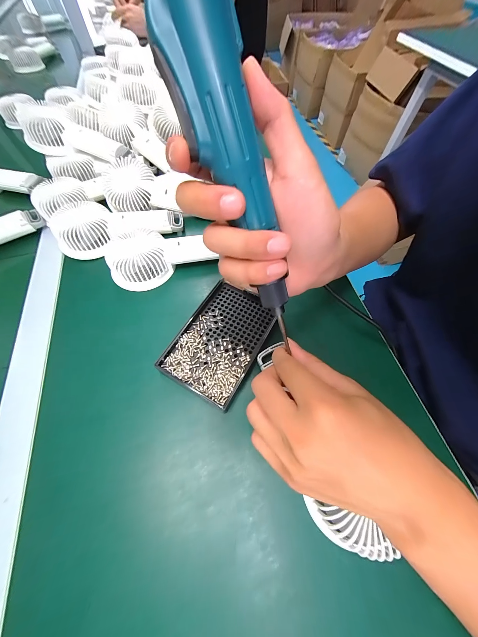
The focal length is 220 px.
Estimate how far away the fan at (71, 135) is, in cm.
37.7
